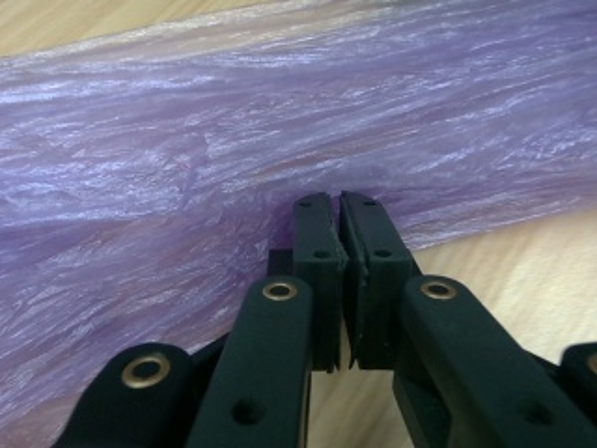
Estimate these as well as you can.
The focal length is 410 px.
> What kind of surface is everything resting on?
It's a light, wood-grained surface, like a tabletop.
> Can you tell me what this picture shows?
A dark gripper with its jaws close together reaches over a crinkled, shiny sheet of translucent purple plastic on a pale wooden-looking surface.
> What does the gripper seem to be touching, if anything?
The edge of the thin purple plastic.
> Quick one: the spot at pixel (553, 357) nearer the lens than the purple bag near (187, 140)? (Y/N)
Y
